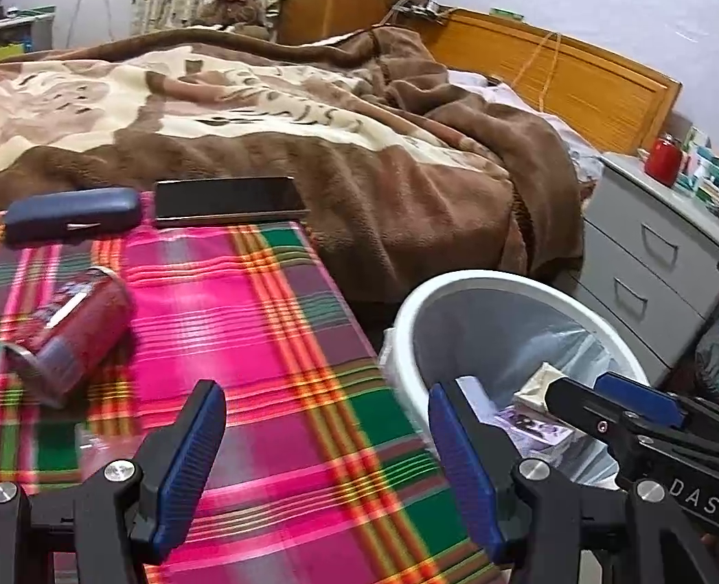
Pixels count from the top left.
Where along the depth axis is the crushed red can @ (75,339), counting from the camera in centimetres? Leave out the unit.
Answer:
19.7
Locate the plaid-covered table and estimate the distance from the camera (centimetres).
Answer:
(267,346), 28.1 cm
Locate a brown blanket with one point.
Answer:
(267,106)
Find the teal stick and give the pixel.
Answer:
No teal stick in view
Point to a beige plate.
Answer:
Beige plate not visible
